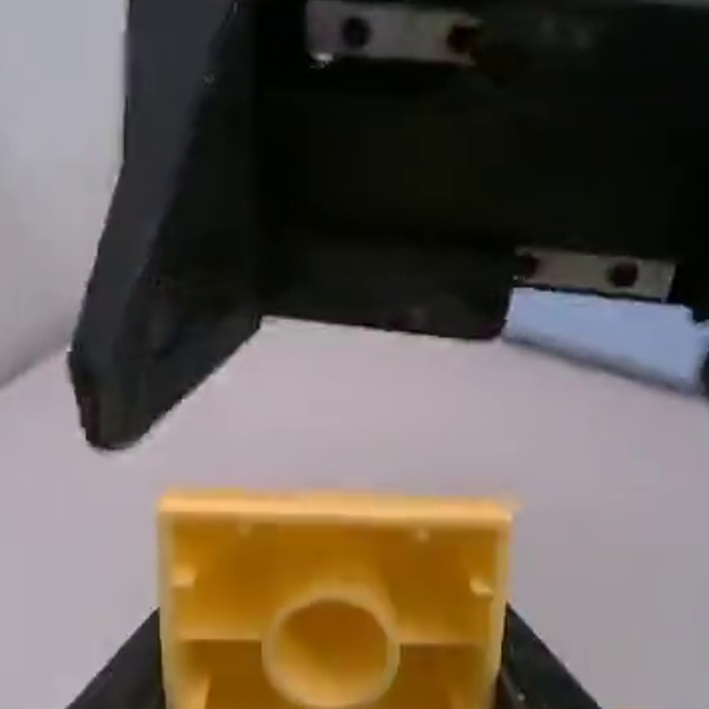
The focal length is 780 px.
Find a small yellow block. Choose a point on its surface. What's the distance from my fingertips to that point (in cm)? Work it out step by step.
Where the fingertips would meet: at (330, 642), depth ≈ 9.5 cm
Small yellow block: at (334, 622), depth ≈ 7.0 cm
Ahead = object depth - fingertip depth = 7.0 - 9.5 = -2.5 cm
Right of the fingertips ≈ 0.0 cm
Down from the fingertips ≈ -1.1 cm
Distance = sqrt(ahead^2 + right^2 + down^2) = sqrt((-2.5)^2 + 0.0^2 + (-1.1)^2) = 2.7 cm
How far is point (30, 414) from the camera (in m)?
0.477
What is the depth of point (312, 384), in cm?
52.0
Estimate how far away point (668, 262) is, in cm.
15.3
